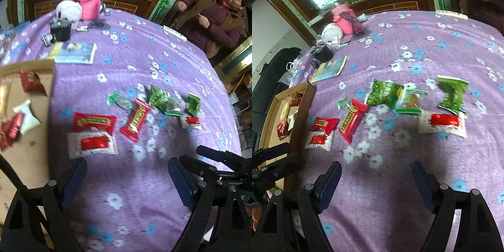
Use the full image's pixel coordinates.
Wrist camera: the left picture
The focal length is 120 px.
> Report the depth value at the red panel at (92, 143). Measure in centimetres. A rough figure will do.
17 centimetres
> What depth would a depth sensor at the camera report for the small green twisted sweet at (119, 100) (centimetres)? A rough figure will do.
21 centimetres
> distance camera the shallow brown cardboard tray at (43, 134)
Measure in centimetres. A rough figure will do.
15 centimetres
> depth from camera for the purple flowered tablecloth at (147, 58)
Measure in centimetres. A rough figure will do.
29 centimetres
